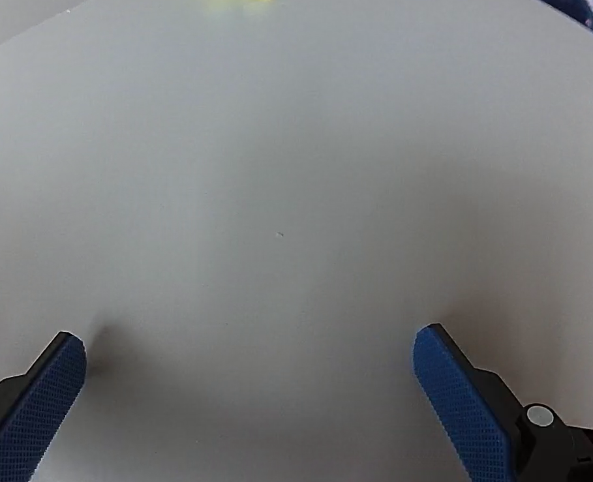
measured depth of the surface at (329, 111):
18.0 cm.
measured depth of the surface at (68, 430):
9.7 cm.
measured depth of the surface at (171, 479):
9.4 cm.
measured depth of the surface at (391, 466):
10.1 cm.
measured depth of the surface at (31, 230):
13.4 cm.
